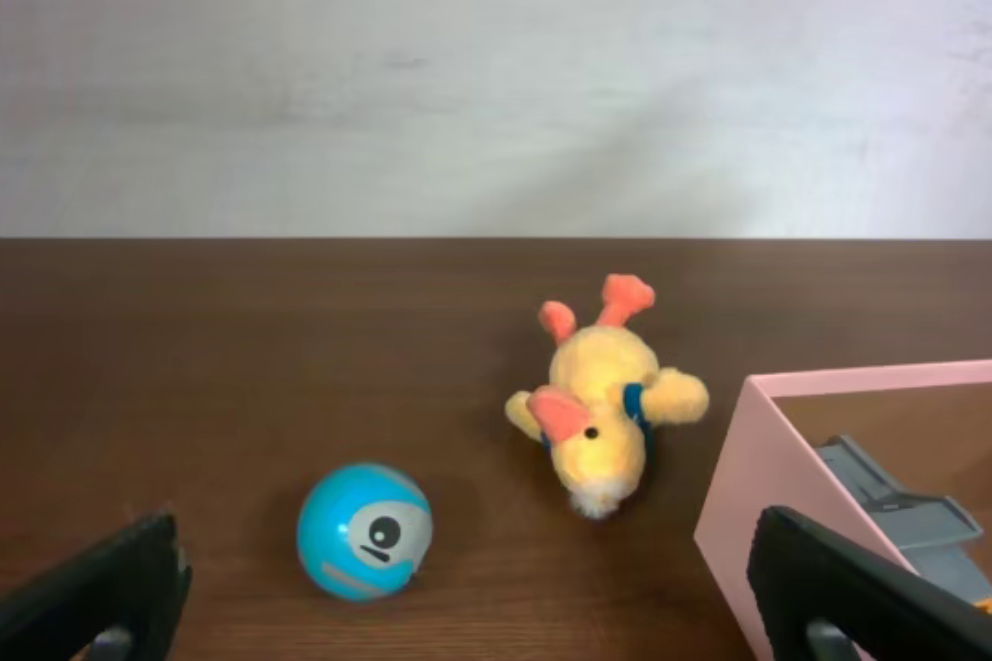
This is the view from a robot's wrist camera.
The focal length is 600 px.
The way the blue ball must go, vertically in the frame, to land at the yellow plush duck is up.
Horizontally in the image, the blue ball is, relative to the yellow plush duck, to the left.
